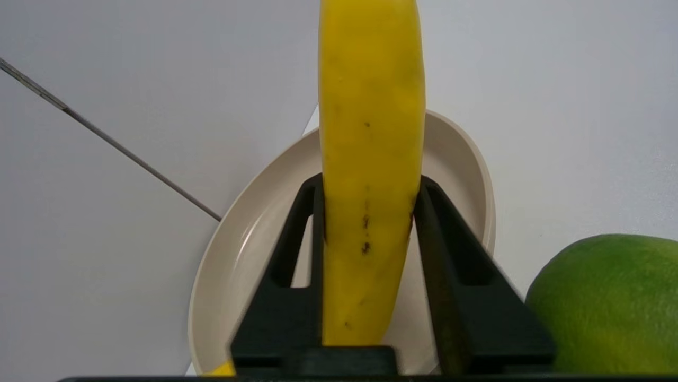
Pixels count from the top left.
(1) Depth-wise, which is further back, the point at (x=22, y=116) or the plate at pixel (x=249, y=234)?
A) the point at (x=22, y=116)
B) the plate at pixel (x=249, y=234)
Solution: B
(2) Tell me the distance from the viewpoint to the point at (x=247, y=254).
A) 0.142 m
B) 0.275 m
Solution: B
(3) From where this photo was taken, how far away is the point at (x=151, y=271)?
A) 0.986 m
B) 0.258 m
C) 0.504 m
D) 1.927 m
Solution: B
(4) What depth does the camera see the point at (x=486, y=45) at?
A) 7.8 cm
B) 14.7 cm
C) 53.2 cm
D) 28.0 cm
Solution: D
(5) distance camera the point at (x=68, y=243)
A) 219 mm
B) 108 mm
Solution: A
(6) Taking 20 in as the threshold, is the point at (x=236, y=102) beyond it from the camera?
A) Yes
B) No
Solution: B
